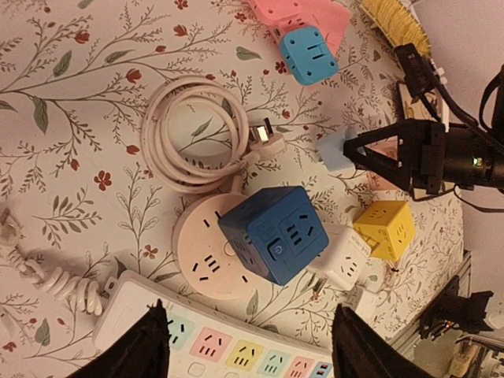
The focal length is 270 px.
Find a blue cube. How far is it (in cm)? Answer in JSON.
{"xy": [276, 232], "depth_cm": 19.2}
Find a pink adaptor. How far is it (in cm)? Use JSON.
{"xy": [284, 16], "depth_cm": 25.7}
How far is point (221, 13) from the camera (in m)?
0.273
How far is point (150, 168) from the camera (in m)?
0.232
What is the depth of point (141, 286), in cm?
20.2
